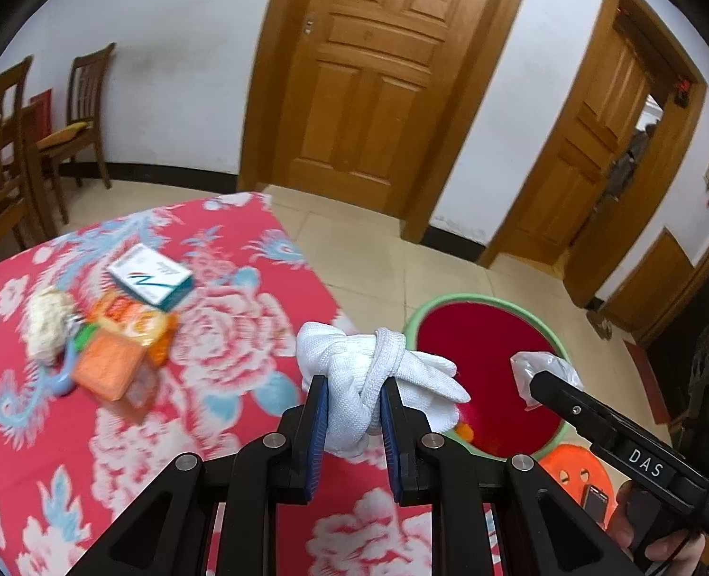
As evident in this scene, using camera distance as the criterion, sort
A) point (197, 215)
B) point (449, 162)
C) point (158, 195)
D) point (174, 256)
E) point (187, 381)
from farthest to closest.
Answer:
point (158, 195) > point (449, 162) > point (197, 215) > point (174, 256) > point (187, 381)

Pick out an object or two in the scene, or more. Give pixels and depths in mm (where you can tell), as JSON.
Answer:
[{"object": "crumpled paper ball", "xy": [48, 318]}, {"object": "knotted white cloth", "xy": [363, 369], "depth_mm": 116}, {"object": "orange box", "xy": [110, 363], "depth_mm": 134}, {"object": "red floral tablecloth", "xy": [231, 335], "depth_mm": 229}, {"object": "orange snack packet", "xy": [130, 316], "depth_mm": 187}]

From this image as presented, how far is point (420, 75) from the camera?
109.6cm

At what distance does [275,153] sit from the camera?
56.75 inches

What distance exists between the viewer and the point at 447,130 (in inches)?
43.55

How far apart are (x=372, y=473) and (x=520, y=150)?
1.390 m

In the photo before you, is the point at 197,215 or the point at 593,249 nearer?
the point at 197,215

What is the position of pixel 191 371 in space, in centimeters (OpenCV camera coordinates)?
(-12.6, 6.2, 19.4)

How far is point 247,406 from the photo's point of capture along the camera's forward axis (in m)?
0.189

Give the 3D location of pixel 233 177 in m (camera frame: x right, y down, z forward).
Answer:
(-0.616, -0.577, 1.339)

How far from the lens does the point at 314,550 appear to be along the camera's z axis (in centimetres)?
12.6

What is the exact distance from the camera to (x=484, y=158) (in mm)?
1140

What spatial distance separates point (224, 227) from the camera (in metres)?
0.331

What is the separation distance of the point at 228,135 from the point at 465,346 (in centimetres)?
138.0

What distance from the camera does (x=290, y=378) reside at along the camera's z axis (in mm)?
215

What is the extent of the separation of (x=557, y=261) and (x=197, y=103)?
256.9 centimetres

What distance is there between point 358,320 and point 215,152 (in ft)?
3.640

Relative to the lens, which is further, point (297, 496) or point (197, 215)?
point (197, 215)
